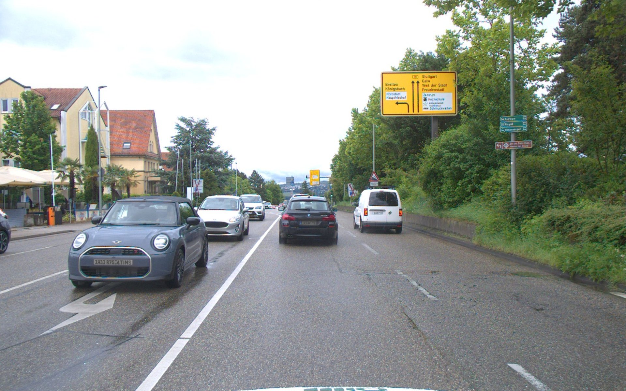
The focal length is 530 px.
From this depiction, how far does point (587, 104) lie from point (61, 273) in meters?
13.9

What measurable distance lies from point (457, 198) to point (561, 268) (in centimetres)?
1145

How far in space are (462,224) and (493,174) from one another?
225 centimetres

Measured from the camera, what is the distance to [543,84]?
23538mm

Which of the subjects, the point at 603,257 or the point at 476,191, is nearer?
the point at 603,257

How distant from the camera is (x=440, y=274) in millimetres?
10007

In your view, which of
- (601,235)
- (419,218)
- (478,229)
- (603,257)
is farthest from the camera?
(419,218)

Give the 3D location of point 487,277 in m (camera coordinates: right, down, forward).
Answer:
(3.15, 1.50, 9.78)

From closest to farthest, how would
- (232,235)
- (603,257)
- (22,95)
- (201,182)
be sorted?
(603,257)
(232,235)
(22,95)
(201,182)

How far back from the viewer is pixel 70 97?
6162 centimetres

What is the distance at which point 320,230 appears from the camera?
15247 mm

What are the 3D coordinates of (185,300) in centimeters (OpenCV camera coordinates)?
(-184, 143, 727)

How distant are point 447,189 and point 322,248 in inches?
366

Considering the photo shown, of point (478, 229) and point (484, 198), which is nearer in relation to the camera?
point (478, 229)

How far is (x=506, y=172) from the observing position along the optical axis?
17.2 metres

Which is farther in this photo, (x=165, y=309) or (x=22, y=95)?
(x=22, y=95)

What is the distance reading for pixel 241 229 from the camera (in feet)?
57.3

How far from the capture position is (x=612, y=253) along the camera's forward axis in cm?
958

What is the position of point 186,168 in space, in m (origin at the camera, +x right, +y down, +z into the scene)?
(-19.52, -3.41, 78.17)

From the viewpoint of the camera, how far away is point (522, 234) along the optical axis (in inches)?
544

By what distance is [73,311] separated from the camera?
21.7ft

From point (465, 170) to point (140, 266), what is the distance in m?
15.1

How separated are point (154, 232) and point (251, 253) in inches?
198
